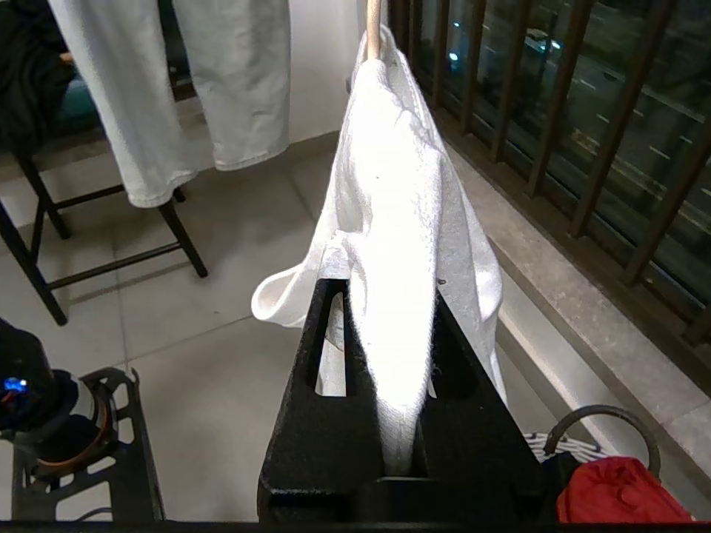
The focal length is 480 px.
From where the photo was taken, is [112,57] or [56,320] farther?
[56,320]

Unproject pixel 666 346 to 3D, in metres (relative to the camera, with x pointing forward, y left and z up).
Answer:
(0.724, -0.460, -0.118)

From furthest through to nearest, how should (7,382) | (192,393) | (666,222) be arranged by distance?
(192,393)
(666,222)
(7,382)

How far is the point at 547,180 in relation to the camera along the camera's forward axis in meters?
0.94

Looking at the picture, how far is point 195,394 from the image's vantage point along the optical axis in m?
1.01

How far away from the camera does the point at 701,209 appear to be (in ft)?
2.19

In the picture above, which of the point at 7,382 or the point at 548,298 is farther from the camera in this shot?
the point at 548,298

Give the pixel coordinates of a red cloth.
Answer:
(618,492)

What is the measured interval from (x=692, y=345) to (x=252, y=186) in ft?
4.15

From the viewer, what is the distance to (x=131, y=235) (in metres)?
1.39

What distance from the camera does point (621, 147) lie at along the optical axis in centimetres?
75.6

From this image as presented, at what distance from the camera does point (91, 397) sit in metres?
0.48

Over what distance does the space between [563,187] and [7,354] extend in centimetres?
88.5

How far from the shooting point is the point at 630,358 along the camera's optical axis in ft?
2.40

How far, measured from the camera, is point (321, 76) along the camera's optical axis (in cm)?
158.7

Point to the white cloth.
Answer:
(396,184)

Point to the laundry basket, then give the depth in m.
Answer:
(555, 443), 0.620 m

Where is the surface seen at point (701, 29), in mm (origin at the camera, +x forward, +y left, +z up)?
(574, -404, 277)

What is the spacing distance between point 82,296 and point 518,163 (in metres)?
1.13

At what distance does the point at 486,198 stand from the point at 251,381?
25.42 inches
